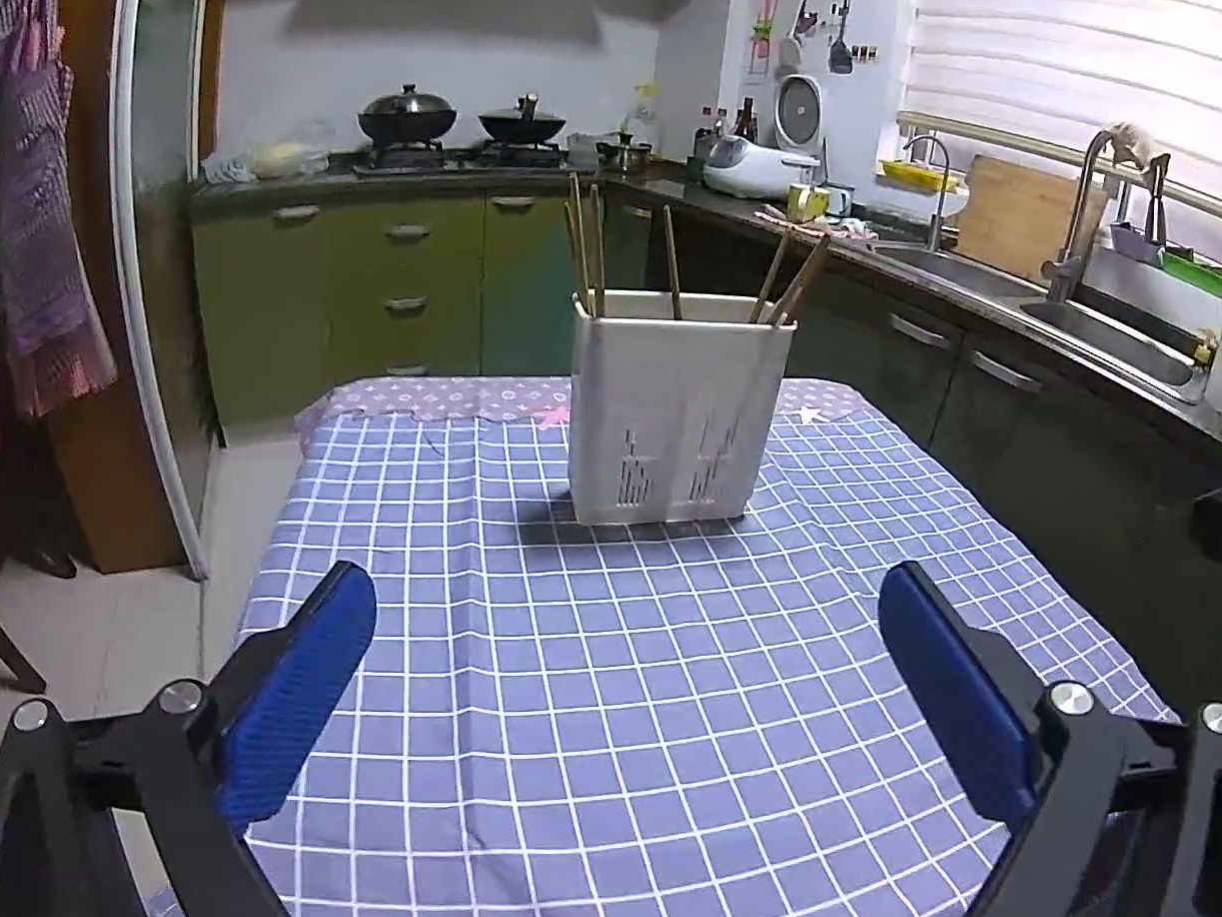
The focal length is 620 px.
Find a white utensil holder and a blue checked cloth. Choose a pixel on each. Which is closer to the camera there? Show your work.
White utensil holder: at (672, 404), depth ≈ 40.5 cm
Blue checked cloth: at (617, 784), depth ≈ 25.7 cm
Comparison: 25.7 < 40.5
Closer to the camera: blue checked cloth
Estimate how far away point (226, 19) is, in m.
1.478
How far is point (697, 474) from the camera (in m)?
0.438
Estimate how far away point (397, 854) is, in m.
0.203
